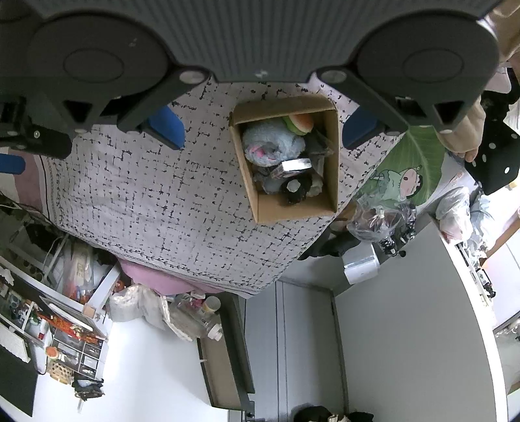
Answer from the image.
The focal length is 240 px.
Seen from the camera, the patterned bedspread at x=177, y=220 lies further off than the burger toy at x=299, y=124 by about 7.8 inches.
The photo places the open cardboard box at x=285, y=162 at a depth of 15.1 inches.
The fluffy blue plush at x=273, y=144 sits 14.8 inches from the camera.
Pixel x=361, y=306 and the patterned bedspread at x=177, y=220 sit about 52.7 inches from each other.
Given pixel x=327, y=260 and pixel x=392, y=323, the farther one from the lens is pixel x=327, y=260.
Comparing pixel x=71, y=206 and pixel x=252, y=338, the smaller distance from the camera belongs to pixel x=71, y=206.
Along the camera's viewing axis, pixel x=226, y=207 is 21.2 inches out.
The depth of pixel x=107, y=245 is 23.8 inches.
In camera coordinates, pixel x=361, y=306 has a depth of 54.7 inches.
